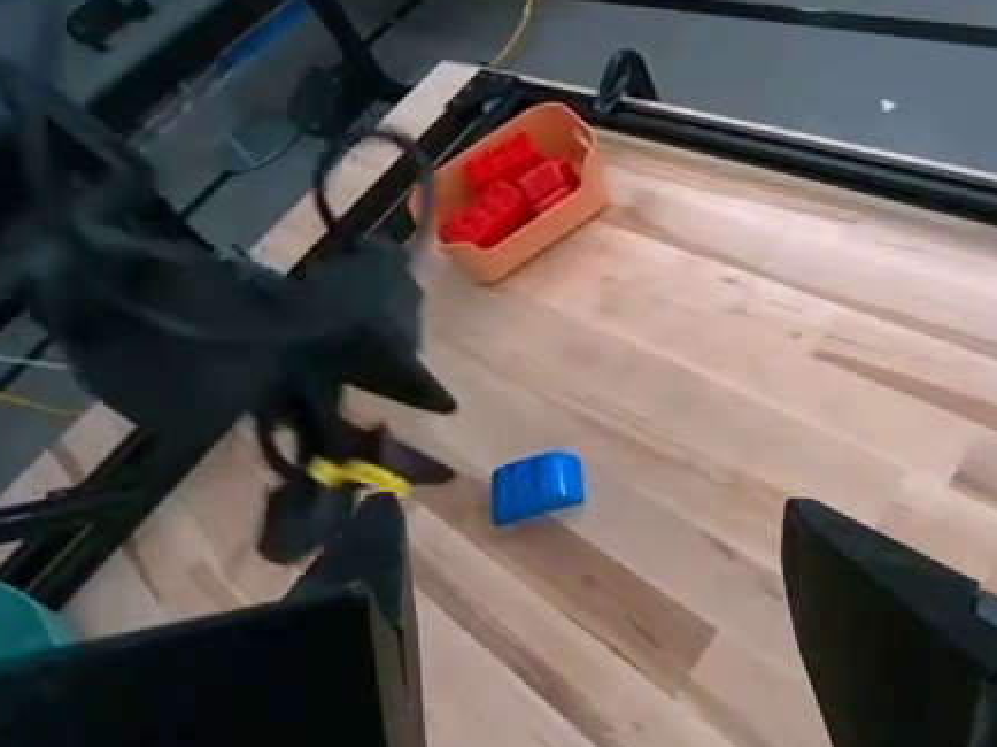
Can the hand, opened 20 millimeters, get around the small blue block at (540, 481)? No.
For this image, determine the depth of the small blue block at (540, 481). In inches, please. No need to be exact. The depth of the small blue block at (540, 481) is 19 inches.
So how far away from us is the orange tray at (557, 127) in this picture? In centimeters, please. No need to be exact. From the lens, the orange tray at (557, 127) is about 64 centimeters away.
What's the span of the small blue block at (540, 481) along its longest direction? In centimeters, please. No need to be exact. The longest side of the small blue block at (540, 481) is approximately 6 centimeters.
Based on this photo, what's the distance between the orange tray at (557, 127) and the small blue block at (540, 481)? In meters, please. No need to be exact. A straight line from the orange tray at (557, 127) to the small blue block at (540, 481) would be 0.33 meters long.
